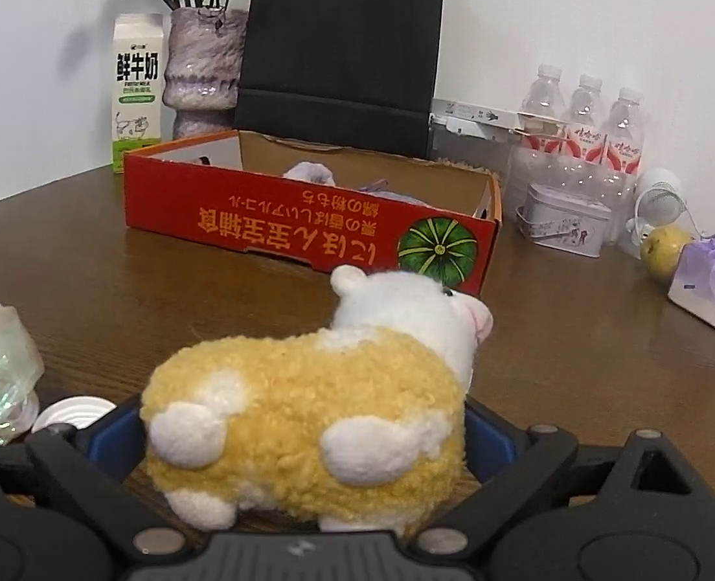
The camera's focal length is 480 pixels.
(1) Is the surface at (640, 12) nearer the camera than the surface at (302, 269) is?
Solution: No
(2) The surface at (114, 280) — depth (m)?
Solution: Approx. 0.325 m
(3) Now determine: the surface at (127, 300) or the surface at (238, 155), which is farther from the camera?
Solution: The surface at (238, 155)
